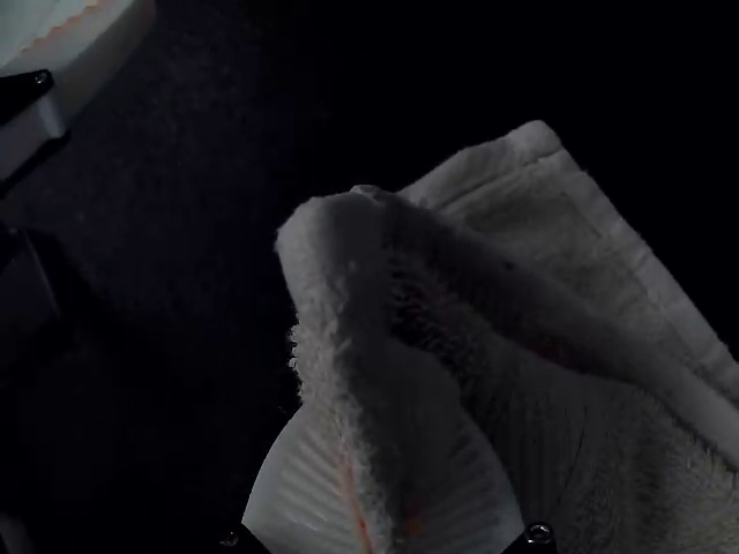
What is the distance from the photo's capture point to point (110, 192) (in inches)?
13.03

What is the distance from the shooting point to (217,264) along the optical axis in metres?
0.28

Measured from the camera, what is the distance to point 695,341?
0.18 meters

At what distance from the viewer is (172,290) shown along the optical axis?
11.30 inches

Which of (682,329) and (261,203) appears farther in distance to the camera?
(261,203)

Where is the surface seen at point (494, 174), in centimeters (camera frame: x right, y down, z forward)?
(4.1, -4.0, 21.7)

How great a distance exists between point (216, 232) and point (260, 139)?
0.05 m

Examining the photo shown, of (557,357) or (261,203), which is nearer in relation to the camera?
(557,357)

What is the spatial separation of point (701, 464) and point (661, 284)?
0.06 metres

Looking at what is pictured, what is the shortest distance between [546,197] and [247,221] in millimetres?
130

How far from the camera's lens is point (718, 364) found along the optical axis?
17.1 centimetres

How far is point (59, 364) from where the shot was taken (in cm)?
32.3

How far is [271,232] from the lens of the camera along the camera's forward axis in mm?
265

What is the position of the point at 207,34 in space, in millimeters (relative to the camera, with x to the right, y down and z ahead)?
(-96, -144, 322)

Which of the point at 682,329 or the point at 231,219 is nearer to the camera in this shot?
the point at 682,329

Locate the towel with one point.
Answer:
[579,312]

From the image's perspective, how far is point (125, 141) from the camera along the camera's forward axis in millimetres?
336
